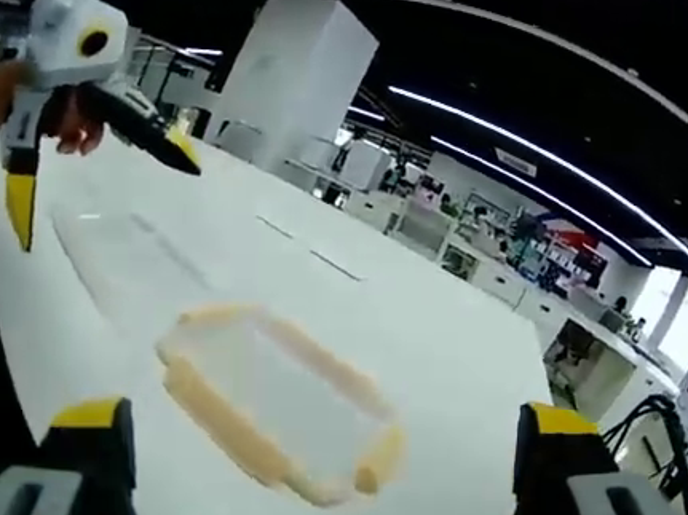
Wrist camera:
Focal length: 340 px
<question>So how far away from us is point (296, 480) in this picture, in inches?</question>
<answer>Close to 7.4 in.</answer>
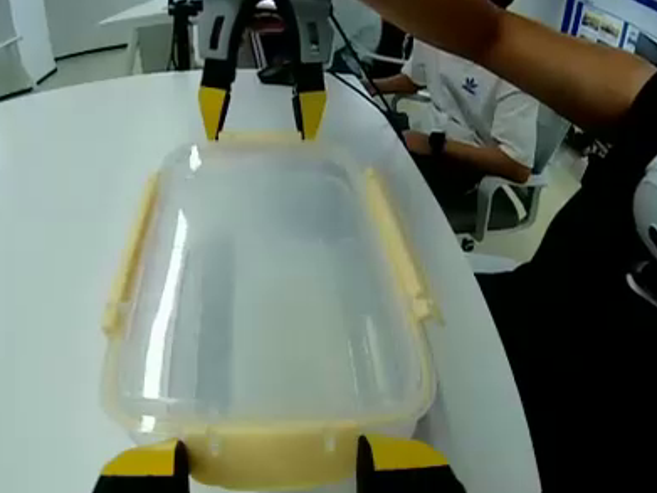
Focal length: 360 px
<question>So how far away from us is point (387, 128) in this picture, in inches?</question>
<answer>Close to 20.0 in.</answer>
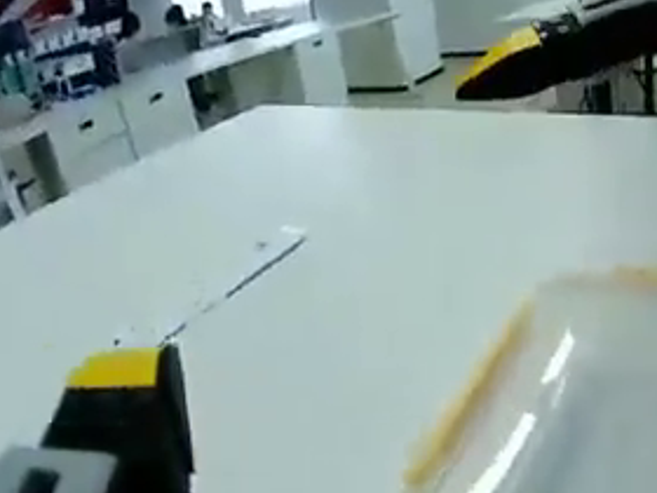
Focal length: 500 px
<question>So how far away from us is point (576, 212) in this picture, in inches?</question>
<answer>Close to 14.9 in.</answer>
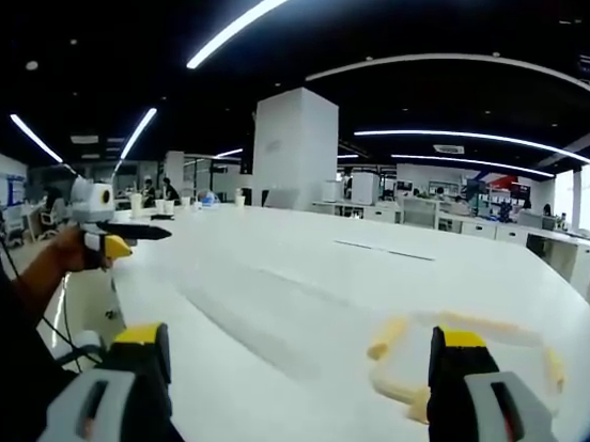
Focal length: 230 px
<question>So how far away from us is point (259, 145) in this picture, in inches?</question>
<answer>Close to 145.4 in.</answer>
